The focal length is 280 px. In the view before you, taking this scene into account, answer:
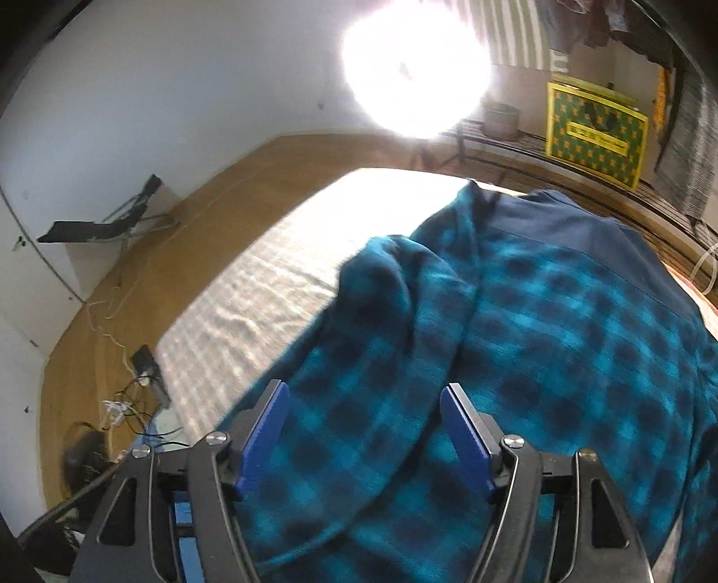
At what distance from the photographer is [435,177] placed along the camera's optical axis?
52.0cm

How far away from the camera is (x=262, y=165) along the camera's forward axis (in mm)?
1758

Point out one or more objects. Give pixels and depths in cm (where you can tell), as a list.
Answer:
- shirt (560, 341): 22.7 cm
- box (592, 134)

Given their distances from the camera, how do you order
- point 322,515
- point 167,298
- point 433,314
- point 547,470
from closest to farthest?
point 547,470 → point 322,515 → point 433,314 → point 167,298

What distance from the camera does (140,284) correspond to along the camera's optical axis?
1.225 m

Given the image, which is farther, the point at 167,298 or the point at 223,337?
the point at 167,298

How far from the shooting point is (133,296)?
116.8 cm

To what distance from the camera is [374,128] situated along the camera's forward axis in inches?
61.96

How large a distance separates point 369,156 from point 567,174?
1054mm

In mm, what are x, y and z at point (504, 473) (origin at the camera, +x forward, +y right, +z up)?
(63, 43, -48)

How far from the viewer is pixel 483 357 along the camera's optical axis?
0.810ft

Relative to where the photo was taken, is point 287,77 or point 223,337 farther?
point 287,77

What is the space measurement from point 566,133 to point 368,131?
4.674 feet

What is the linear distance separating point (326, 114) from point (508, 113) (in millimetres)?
1519

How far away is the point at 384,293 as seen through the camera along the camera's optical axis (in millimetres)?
304

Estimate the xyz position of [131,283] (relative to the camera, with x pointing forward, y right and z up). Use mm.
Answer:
(1269, -1405, 165)

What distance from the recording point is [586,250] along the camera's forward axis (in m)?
0.281

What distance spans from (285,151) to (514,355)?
7.122 feet
